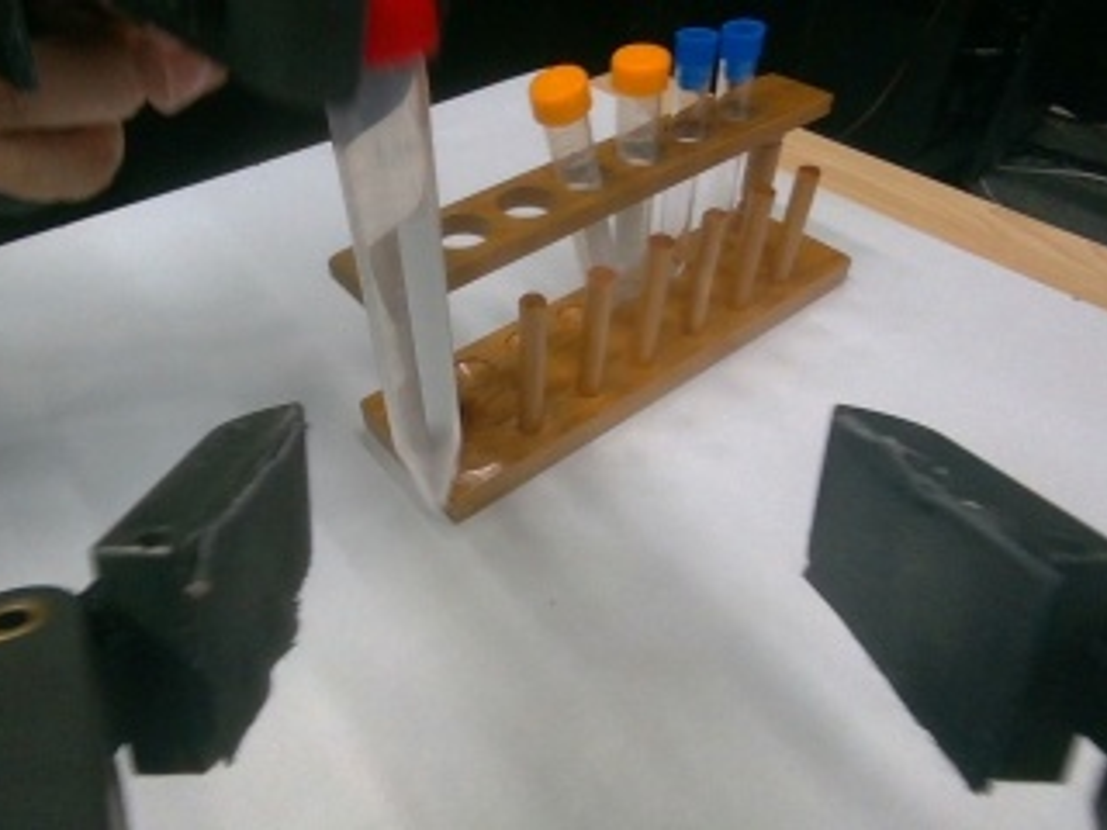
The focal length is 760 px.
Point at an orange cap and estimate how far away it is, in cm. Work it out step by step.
Location: (562, 84)
Edges: (560, 67), (560, 126)
Apparent size = 126 - 67 = 59 px
True size: about 2.0 cm
Distance = focal length * true size / apparent size = 760 * 2.0 / 59 = 25.8 cm
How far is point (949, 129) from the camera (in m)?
1.487
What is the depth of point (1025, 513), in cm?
6.7
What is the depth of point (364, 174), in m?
0.121
